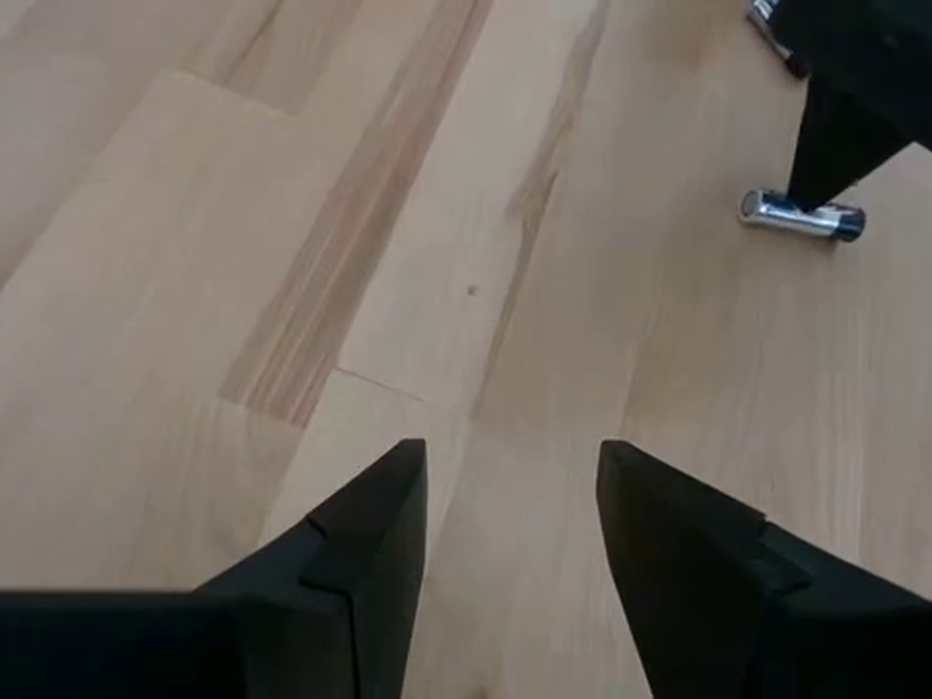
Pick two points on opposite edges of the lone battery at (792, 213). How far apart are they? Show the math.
Physical size ≈ 5.2 cm
Opposite edges: (741, 203), (863, 227)
Size in the image = √((863 - 741)² + (227 - 203)²) = 124 px
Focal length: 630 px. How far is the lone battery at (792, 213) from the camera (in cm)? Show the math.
Distance from the camera = focal length · physical size / size in the image = 630 · 5.2 / 124 = 26.4 cm
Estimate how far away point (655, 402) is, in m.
0.22
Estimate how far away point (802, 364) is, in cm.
23.6
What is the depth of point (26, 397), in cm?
17.3
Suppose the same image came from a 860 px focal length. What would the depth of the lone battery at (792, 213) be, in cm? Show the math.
Distance from the camera = focal length · physical size / size in the image = 860 · 5.2 / 124 = 36.1 cm
